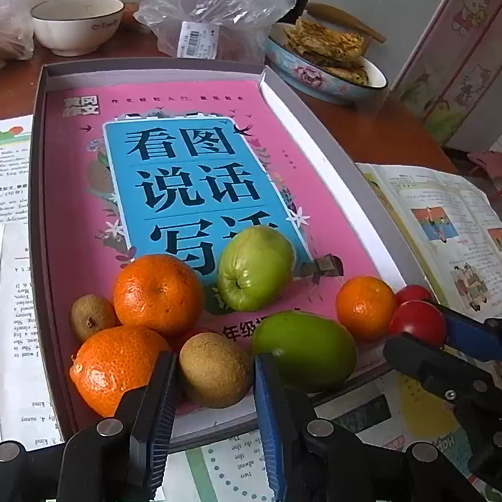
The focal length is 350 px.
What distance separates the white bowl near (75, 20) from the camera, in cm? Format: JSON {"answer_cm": 26.4}
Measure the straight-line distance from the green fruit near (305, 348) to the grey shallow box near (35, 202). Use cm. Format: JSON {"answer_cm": 15.8}
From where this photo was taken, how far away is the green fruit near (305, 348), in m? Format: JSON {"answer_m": 0.143}
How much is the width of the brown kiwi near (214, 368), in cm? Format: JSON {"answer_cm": 2.4}
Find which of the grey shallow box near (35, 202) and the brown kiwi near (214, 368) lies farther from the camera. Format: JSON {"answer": "grey shallow box"}
